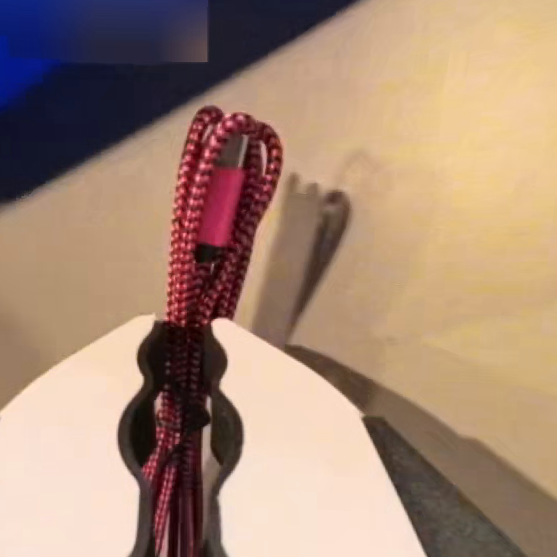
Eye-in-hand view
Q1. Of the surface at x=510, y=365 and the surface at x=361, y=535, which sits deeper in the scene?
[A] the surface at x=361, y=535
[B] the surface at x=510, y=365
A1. B

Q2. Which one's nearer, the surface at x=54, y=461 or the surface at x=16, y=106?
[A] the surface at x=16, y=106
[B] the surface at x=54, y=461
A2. B

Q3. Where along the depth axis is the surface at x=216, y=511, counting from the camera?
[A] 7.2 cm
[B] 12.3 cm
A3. A

